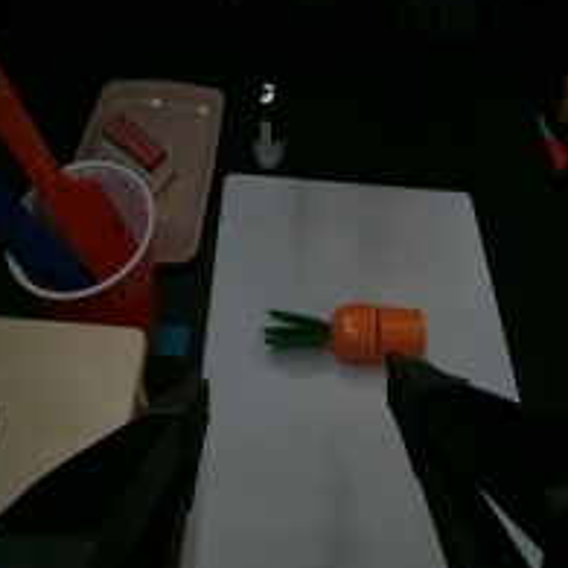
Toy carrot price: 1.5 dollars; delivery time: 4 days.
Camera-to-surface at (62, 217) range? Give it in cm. 31.3
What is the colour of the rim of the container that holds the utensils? The rim of the container is white.
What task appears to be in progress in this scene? The gripper appears to be handling or preparing a toy carrot in a pretend food-preparation activity.
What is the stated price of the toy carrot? 1.5 dollars
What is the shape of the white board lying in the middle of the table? The white board is rectangular with rounded corners.
